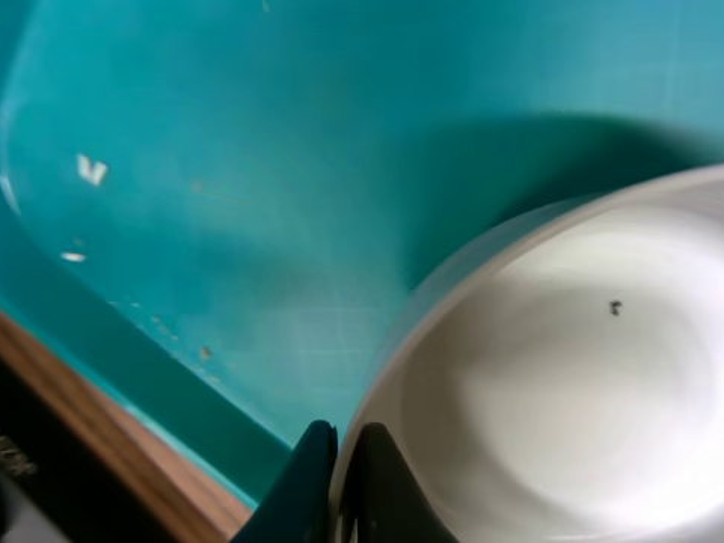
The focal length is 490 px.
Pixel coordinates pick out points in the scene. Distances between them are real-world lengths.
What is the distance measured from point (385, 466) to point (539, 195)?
71 mm

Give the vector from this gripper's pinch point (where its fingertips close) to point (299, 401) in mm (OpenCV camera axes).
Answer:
(-15, 5, 51)

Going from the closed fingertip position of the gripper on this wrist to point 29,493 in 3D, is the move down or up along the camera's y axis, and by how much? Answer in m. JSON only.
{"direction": "down", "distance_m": 0.039}

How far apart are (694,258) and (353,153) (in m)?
0.075

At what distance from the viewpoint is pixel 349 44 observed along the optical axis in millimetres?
109

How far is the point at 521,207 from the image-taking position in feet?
0.373

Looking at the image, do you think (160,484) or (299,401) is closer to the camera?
(299,401)

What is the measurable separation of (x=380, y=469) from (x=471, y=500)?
6.0 centimetres

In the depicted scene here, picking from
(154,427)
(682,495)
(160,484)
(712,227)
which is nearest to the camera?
(712,227)

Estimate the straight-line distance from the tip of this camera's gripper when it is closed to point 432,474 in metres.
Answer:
0.035

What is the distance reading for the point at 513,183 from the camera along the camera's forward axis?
0.112 meters

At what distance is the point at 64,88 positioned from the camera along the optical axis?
127 mm

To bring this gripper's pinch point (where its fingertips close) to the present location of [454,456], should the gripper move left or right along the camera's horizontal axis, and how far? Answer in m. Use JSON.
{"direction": "right", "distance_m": 0.027}

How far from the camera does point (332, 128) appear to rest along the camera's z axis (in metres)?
0.116

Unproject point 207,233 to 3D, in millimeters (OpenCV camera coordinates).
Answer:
(-43, -11, 133)

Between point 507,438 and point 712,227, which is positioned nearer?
point 712,227

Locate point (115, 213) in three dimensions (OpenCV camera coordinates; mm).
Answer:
(-71, -17, 137)

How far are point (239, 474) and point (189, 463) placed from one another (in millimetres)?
36

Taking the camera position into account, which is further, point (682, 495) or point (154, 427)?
point (154, 427)

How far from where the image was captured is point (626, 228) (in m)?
0.099

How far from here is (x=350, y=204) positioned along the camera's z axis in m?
0.122

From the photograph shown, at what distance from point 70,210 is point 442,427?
0.121 meters

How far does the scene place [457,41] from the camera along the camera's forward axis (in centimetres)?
10.4

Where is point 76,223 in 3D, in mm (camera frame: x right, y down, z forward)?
(-85, -14, 141)

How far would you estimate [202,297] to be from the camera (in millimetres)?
140

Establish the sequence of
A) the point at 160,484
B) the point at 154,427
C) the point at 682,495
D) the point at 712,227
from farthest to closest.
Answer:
1. the point at 160,484
2. the point at 154,427
3. the point at 682,495
4. the point at 712,227
